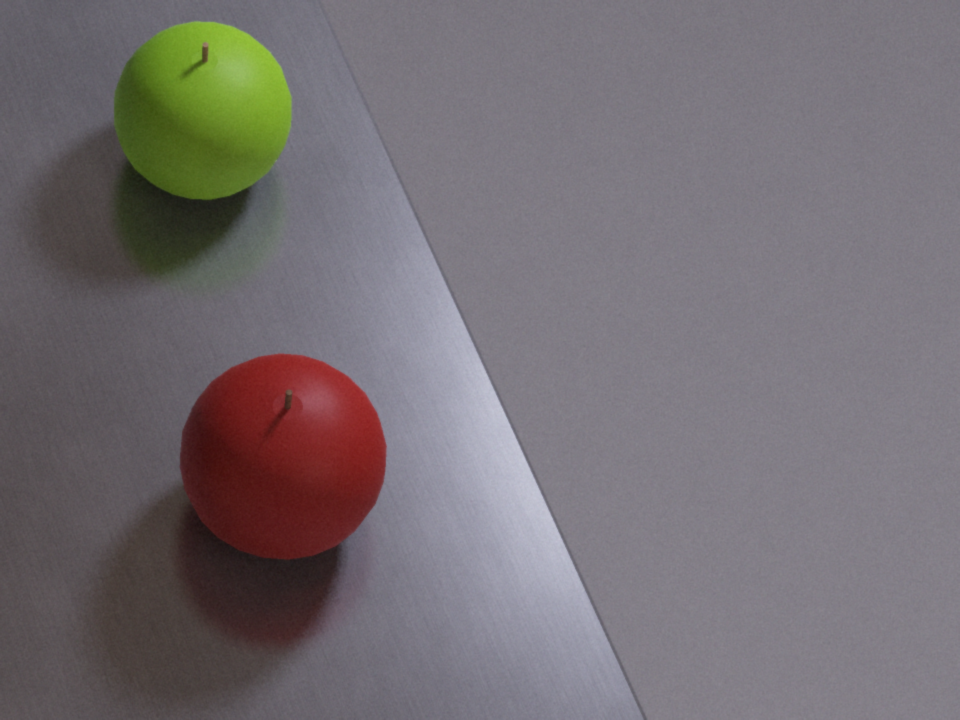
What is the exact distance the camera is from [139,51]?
130.9cm

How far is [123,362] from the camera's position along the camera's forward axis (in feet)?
4.244

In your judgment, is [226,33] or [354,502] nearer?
[354,502]

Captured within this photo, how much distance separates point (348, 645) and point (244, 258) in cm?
18.3

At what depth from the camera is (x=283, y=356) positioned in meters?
1.228

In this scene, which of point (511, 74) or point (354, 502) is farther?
point (511, 74)

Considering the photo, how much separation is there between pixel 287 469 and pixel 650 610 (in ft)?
3.290

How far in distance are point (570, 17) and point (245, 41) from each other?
3.782 ft

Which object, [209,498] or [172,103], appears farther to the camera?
[172,103]

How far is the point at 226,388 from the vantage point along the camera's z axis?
1.214m

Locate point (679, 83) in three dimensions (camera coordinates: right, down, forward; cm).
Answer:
(15.0, -20.7, 241.9)

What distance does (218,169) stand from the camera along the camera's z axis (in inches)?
51.12

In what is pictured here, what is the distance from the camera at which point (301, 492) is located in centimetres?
119.9

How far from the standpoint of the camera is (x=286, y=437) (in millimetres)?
1199

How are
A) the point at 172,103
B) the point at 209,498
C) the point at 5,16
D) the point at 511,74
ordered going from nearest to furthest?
the point at 209,498 < the point at 172,103 < the point at 5,16 < the point at 511,74

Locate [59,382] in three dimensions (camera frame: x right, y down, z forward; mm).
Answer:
(-168, 9, 1286)

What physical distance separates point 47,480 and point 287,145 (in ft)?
0.625

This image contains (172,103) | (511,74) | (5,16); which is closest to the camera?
(172,103)

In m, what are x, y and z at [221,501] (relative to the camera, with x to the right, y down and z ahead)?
(-0.097, 0.053, 1.205)

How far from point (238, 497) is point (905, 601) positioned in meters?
1.071

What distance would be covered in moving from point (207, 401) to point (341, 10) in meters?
1.240

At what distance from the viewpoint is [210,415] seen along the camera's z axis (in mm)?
1211

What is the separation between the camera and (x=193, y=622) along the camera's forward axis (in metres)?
1.234
